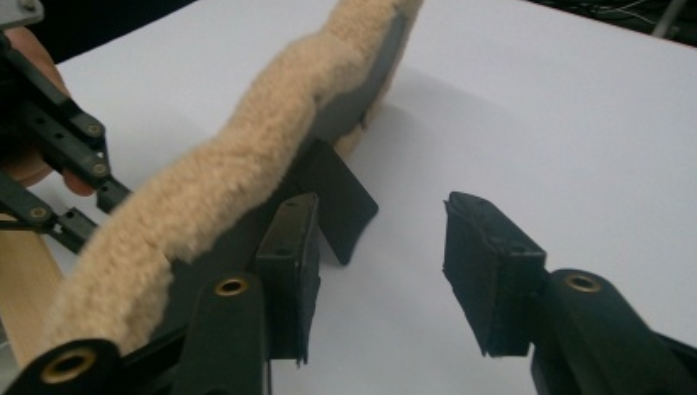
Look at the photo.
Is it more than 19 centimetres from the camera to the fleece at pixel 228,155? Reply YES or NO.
NO
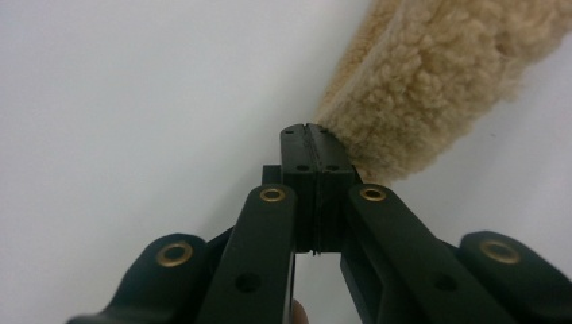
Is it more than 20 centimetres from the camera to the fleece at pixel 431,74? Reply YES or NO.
NO
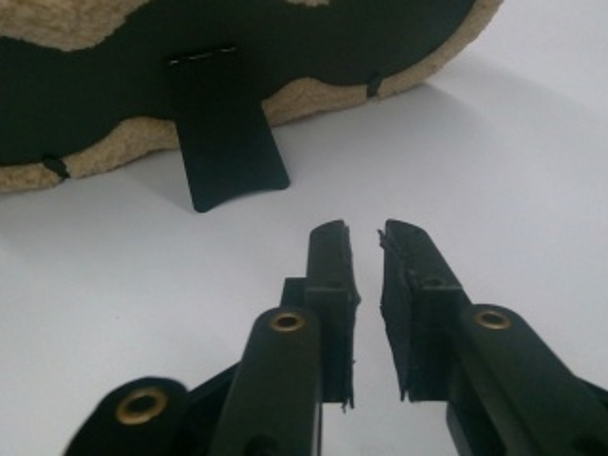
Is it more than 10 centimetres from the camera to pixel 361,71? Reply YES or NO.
YES
